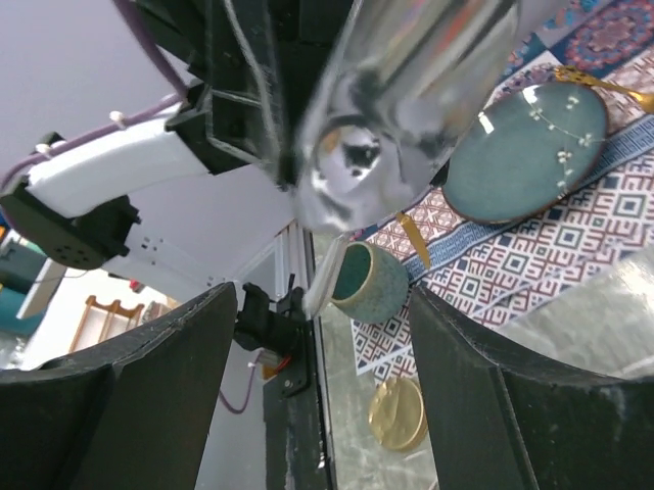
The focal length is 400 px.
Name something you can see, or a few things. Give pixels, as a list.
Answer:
- scoop (404,91)

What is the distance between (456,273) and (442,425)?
43.7cm

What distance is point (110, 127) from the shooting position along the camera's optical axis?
35.3 centimetres

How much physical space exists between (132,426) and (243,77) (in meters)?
0.16

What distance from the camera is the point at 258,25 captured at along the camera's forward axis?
0.16 metres

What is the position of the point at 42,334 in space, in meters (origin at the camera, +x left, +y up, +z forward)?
(1.946, -0.609, 2.641)

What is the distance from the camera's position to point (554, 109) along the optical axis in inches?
20.14

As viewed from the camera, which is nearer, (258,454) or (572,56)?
(572,56)

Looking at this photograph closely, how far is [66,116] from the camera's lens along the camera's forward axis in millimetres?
680

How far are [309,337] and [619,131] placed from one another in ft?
1.67

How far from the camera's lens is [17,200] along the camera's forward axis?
1.217ft

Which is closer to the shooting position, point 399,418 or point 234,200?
point 399,418

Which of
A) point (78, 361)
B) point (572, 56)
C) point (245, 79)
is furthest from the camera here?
point (572, 56)

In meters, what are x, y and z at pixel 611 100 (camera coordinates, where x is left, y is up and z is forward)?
(-0.327, 0.168, 0.469)

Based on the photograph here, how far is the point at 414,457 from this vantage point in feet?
1.47

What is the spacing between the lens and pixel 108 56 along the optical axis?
0.63 meters

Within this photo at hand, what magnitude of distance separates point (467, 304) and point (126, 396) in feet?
1.52

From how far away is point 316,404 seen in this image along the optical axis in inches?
23.15
